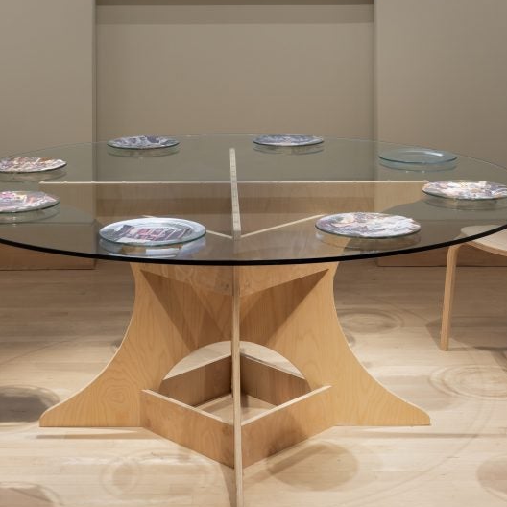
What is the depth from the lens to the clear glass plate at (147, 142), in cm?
335.5
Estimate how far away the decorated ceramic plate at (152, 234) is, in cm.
219.3
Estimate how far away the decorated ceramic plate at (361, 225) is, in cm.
221.5
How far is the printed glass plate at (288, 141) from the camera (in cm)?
340.4
